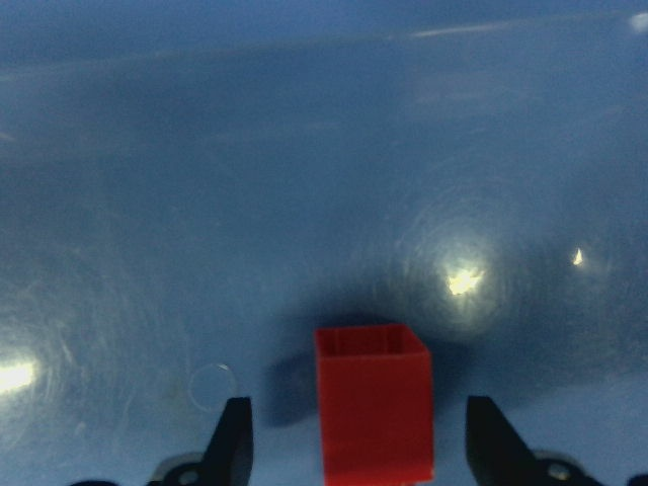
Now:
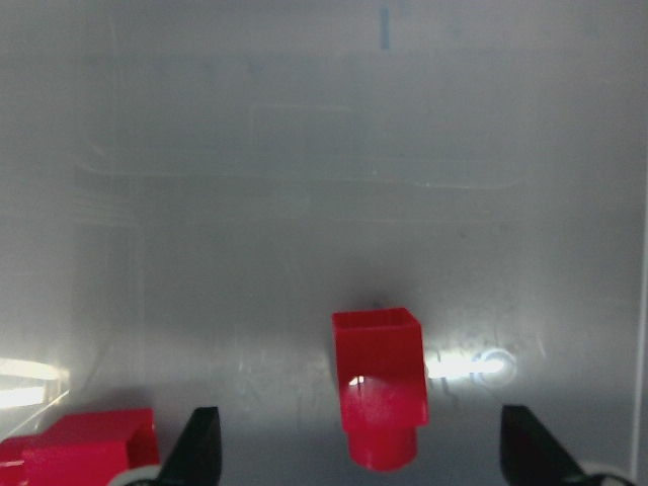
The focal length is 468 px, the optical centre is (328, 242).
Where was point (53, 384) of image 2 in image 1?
out of view
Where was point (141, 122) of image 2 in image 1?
out of view
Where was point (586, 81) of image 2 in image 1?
out of view
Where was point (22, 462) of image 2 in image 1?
out of view
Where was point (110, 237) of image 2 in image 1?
out of view
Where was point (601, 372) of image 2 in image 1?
out of view
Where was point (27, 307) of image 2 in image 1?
out of view
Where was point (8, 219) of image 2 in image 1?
out of view
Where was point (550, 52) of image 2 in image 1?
out of view
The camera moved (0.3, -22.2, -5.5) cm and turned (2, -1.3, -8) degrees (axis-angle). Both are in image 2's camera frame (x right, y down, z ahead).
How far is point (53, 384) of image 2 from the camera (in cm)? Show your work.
Match in image 1: out of view, so can't triangulate
Depth by eye ≈ 19.6 cm
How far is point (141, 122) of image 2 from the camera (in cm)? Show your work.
Match in image 1: out of view, so can't triangulate
Depth by eye ≈ 19.2 cm
